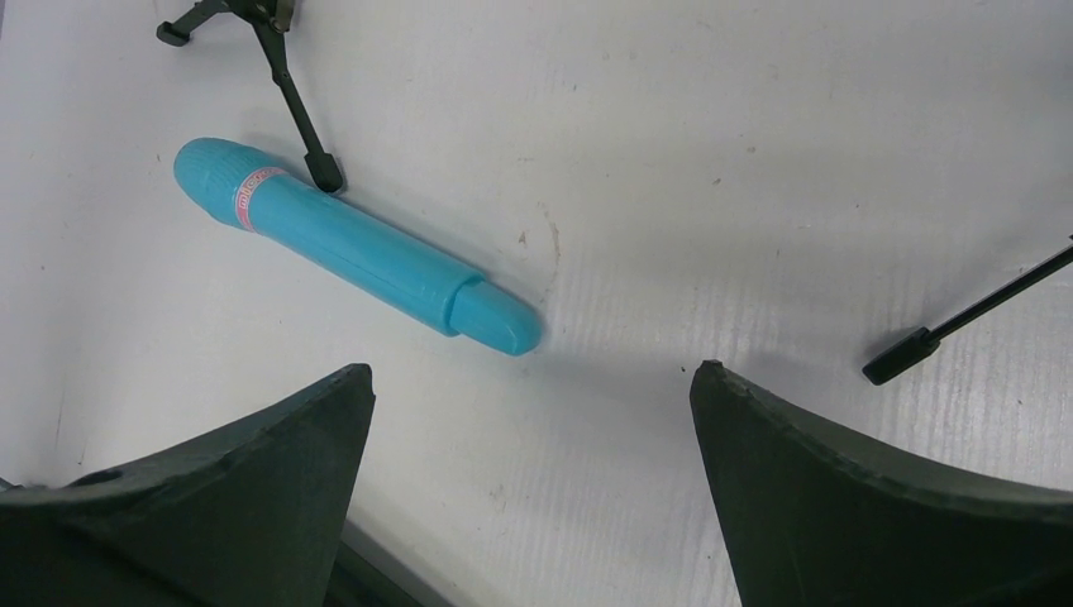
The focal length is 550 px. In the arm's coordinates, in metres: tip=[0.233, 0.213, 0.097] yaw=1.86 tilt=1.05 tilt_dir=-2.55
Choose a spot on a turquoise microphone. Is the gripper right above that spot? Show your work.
Turquoise microphone: at (233, 180)
Going straight down, the gripper lands at: (627, 369)
Offset right in the image ≈ -0.194 m
Offset up in the image ≈ 0.096 m
Image right, in the arm's axes = (cos(yaw), sin(yaw)) = (cos(1.86), sin(1.86)) = (-0.285, 0.958)
Image up, in the arm's axes = (-sin(yaw), cos(yaw)) = (-0.958, -0.285)
Move = offset right * image right + offset up * image up = -0.194 * (-0.285, 0.958) + 0.096 * (-0.958, -0.285) = (-0.037, -0.213) m
Target = tip + move = (0.233, 0.213) + (-0.037, -0.213) = (0.196, 0.000) m
Length of the move = sqrt((-0.037)^2 + (-0.213)^2) = 0.216 m
Lined up (within 0.02 m)? 0.216 >= 0.02, so no
